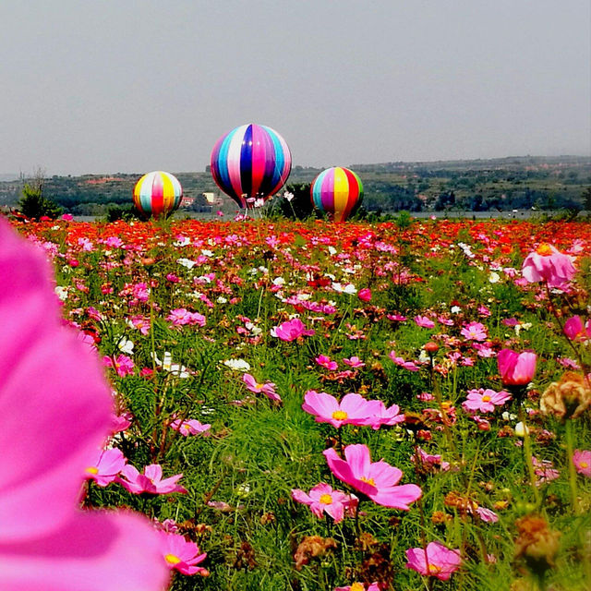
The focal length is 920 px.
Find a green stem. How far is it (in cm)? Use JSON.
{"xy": [528, 456], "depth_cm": 116.7}
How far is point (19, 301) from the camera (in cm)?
103.9
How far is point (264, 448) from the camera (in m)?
1.32
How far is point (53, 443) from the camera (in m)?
1.04
